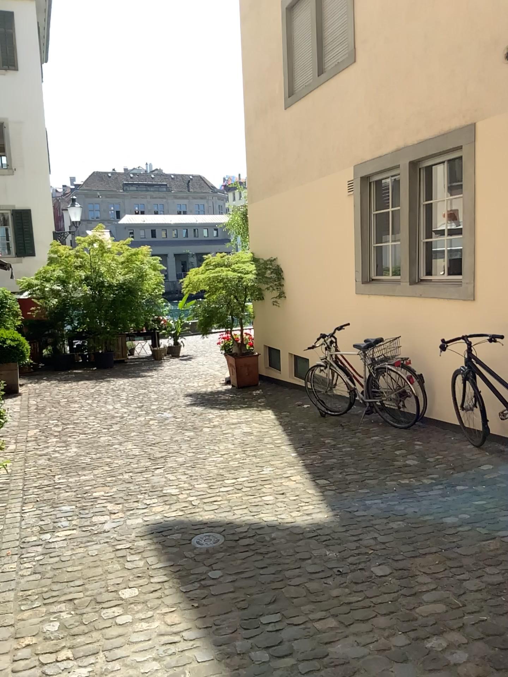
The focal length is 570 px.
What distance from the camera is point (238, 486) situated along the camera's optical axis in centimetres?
408

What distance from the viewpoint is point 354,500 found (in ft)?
12.4

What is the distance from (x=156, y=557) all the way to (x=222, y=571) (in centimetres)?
40

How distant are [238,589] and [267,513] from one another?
948 mm

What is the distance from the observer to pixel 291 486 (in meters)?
4.07

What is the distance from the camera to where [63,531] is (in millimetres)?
3418

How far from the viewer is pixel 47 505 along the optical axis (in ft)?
12.7

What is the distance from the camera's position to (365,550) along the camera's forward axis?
3.00m

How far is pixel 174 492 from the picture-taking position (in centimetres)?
400

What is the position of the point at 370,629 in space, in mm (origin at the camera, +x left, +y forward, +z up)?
(-465, 2281, -1182)

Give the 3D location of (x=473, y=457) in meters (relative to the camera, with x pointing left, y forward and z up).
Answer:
(-1.80, 4.64, -0.99)

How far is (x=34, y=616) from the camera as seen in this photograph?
2.49m

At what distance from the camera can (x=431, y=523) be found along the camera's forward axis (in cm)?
333

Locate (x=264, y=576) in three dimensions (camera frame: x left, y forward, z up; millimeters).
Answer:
(-46, 2744, -1165)

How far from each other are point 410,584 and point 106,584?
1.45 meters
